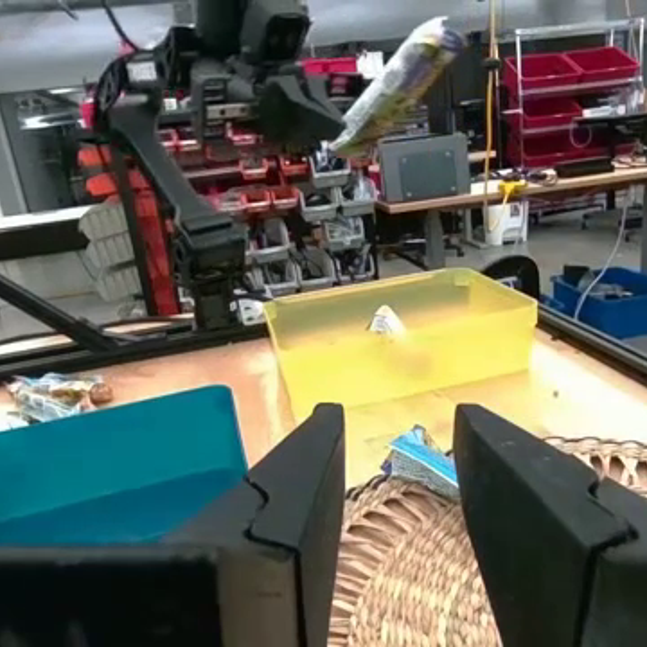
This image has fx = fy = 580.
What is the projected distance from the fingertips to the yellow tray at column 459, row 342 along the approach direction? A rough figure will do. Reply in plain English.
Close to 40 cm.
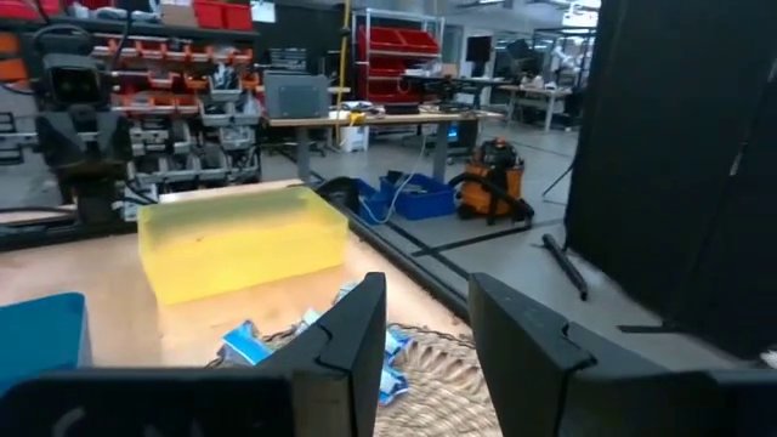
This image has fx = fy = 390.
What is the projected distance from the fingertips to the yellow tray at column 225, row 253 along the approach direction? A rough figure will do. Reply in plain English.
Close to 33 cm.
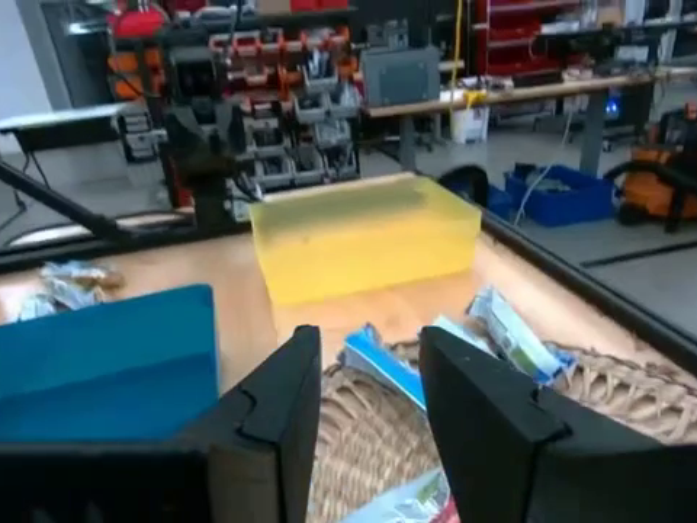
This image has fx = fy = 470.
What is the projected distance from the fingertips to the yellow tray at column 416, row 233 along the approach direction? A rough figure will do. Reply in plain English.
Close to 39 cm.
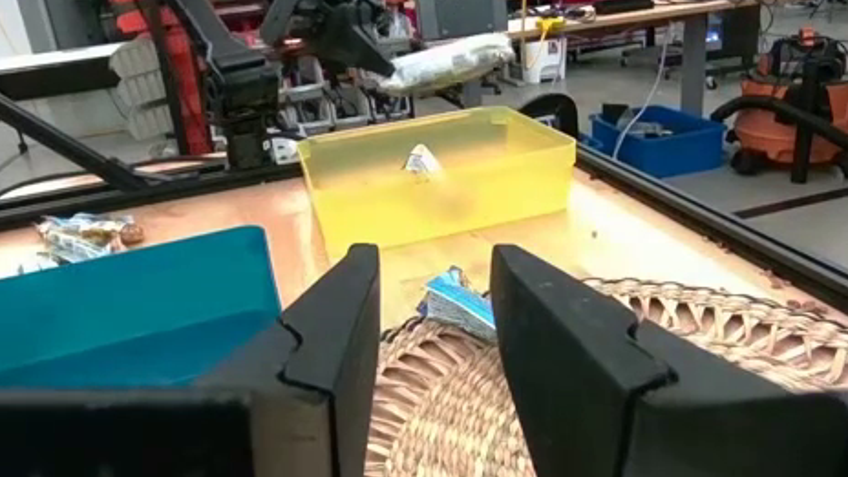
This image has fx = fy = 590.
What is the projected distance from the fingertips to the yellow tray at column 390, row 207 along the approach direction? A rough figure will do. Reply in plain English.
Close to 38 cm.
